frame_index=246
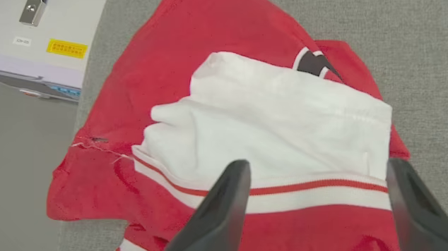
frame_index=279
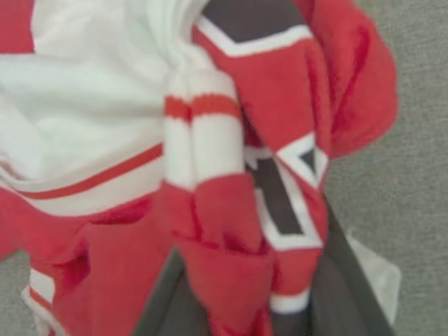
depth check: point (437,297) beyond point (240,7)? Yes.
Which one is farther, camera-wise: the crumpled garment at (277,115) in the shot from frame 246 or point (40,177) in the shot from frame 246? Point (40,177) in the shot from frame 246.
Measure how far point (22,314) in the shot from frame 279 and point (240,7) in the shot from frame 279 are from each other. 8 in.
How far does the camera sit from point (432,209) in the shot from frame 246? 3 in.
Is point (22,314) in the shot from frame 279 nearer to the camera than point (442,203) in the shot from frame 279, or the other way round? Point (442,203) in the shot from frame 279.
